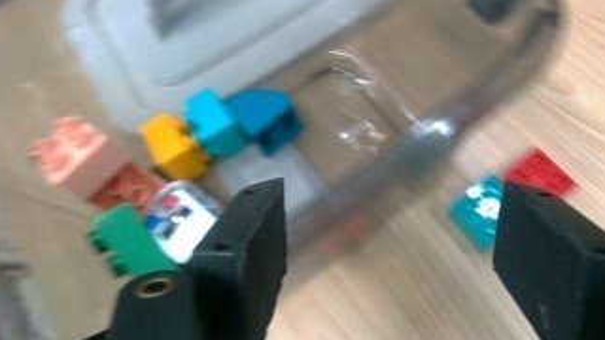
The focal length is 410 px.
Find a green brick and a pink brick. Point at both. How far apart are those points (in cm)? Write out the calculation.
Green brick: pixel (127, 238), depth ≈ 20.5 cm
Pink brick: pixel (74, 153), depth ≈ 20.3 cm
Gap in the image plane ≈ 5.0 cm
Depth gap = 20.5 - 20.3 = 0.2 cm
Straight-line distance = √(gap in the image plane² + depth gap²) = √(5.0² + 0.2²) = 5.0 cm
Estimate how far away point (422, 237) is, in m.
0.245
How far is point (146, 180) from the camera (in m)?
0.245
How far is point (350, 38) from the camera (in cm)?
29.7
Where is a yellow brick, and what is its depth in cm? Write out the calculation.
Position in the image: (172, 142)
Opposite edges: (154, 118), (194, 178)
Size in the image = √((194 - 154)² + (178 - 118)²) = 72 px
Actual size ≈ 4.2 cm
Depth = focal length × actual size / size in the image = 410 × 4.2 / 72 = 23.9 cm
